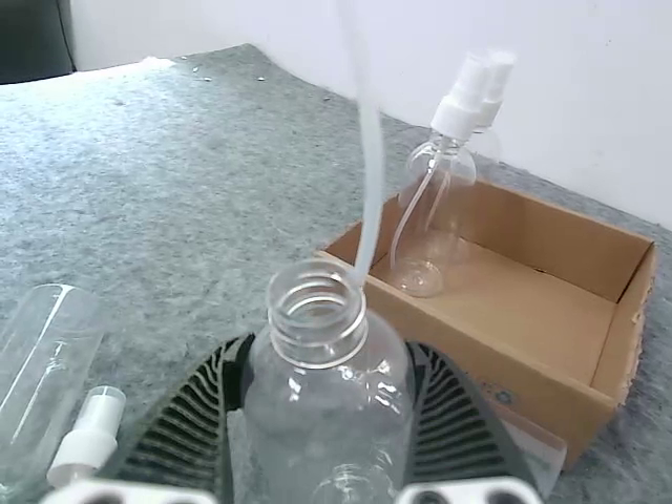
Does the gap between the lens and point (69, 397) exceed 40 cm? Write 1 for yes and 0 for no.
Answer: 0
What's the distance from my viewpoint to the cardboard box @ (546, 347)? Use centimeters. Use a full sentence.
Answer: The range from the camera to the cardboard box @ (546, 347) is 28.6 cm.
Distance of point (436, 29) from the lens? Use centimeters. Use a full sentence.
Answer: In this image, the depth of point (436, 29) is roughly 48.9 cm.
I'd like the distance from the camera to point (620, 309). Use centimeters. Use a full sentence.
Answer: Seen from the camera, point (620, 309) lies at a depth of 30.2 cm.
